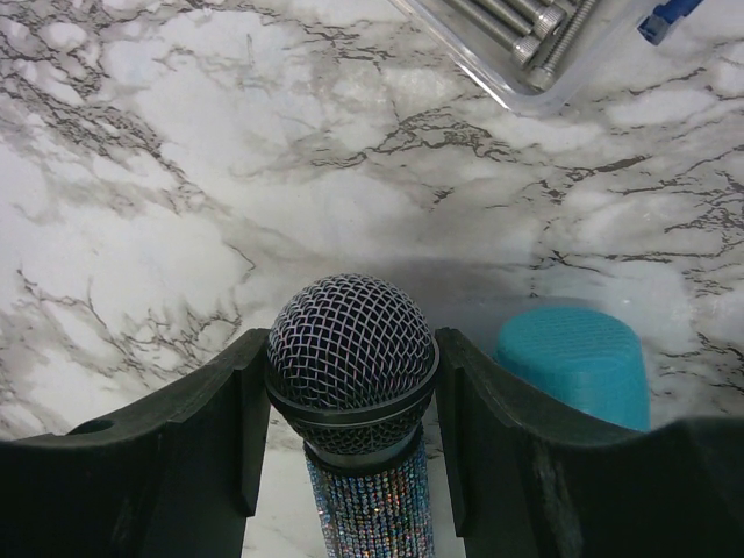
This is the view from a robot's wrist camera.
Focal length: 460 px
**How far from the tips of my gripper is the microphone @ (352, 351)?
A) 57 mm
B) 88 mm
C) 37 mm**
C) 37 mm

